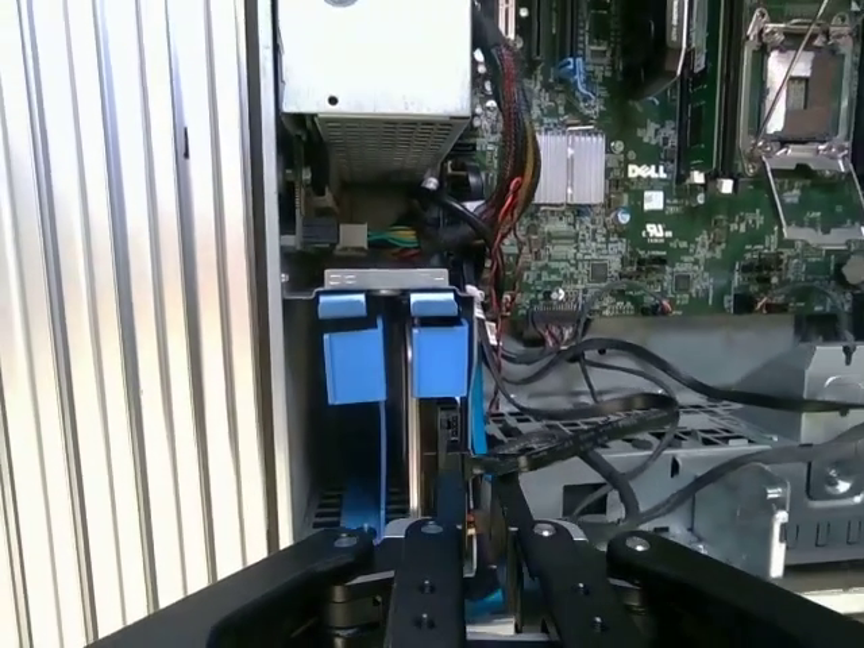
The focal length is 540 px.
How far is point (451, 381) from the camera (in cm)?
19.6
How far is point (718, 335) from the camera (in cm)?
37.1
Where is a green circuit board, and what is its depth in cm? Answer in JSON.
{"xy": [702, 242], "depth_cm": 34.8}
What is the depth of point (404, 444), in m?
0.21
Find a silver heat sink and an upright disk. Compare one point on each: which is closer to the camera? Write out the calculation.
Silver heat sink: at (570, 169), depth ≈ 32.3 cm
Upright disk: at (439, 362), depth ≈ 19.5 cm
Comparison: 19.5 < 32.3
Answer: upright disk
